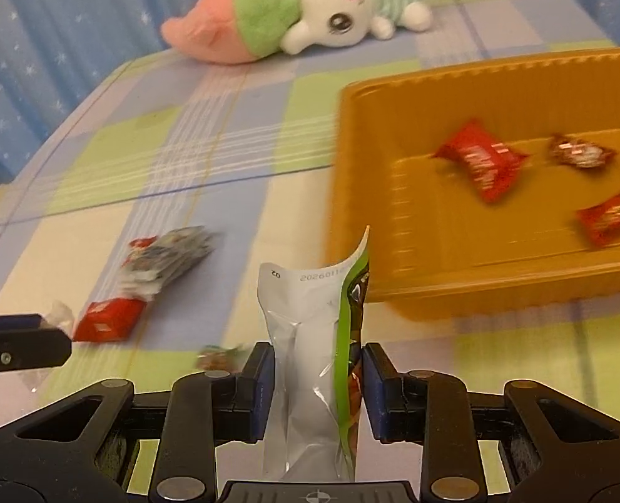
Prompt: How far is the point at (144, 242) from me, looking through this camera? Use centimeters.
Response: 37.6

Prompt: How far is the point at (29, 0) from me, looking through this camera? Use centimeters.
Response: 76.0

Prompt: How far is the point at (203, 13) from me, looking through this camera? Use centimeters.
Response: 52.3

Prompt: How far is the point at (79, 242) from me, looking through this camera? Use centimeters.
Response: 43.6

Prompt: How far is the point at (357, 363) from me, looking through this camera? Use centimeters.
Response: 13.5

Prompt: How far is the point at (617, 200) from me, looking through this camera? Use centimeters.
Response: 25.8

